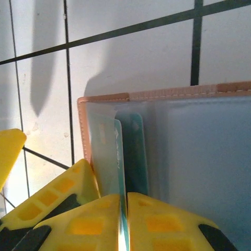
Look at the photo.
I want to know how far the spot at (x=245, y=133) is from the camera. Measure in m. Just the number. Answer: 0.078
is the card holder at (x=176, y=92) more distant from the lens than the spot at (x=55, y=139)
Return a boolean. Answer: false
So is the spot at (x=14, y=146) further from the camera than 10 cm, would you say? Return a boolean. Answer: true
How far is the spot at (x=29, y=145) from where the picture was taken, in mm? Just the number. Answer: 224
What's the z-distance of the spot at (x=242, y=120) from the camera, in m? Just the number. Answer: 0.079
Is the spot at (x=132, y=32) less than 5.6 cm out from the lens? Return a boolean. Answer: false
